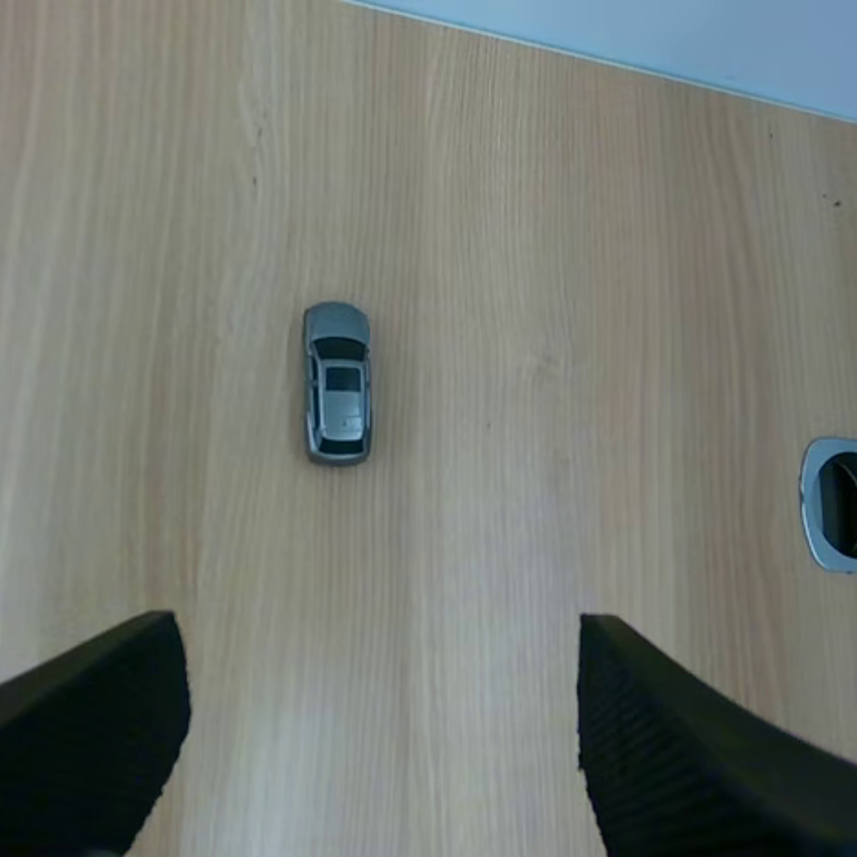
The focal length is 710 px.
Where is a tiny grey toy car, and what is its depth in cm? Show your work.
Location: (337, 379)
Edges: (336, 302), (339, 463)
Size in the image = √((339 − 336)² + (463 − 302)²) = 161 px
Physical size ≈ 6.7 cm
Distance from the camera = focal length × physical size ÷ size in the image = 710 × 6.7 ÷ 161 = 29.5 cm
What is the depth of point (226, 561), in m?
0.275
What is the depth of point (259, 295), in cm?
29.5
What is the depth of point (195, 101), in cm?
30.0
